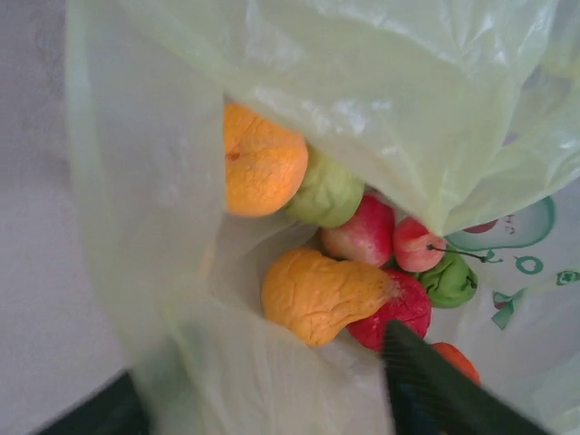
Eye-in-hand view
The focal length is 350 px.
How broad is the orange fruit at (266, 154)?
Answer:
About 43 millimeters.
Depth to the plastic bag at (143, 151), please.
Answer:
About 217 millimeters.
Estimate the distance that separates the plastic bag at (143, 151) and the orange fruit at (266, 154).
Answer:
About 85 millimeters.
